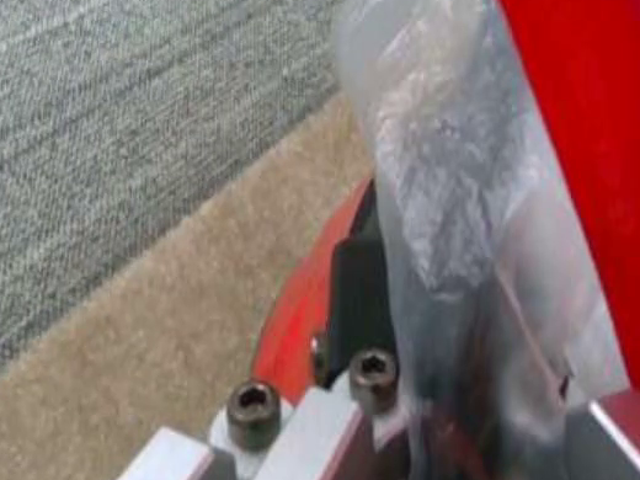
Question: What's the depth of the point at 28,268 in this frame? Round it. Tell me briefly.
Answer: Close to 16 inches.

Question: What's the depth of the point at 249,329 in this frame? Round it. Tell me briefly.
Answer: Close to 17 inches.

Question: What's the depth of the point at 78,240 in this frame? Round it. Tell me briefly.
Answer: Close to 17 inches.

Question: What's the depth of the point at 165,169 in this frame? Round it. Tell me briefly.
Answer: Close to 18 inches.

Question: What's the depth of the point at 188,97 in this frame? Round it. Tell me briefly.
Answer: Close to 20 inches.

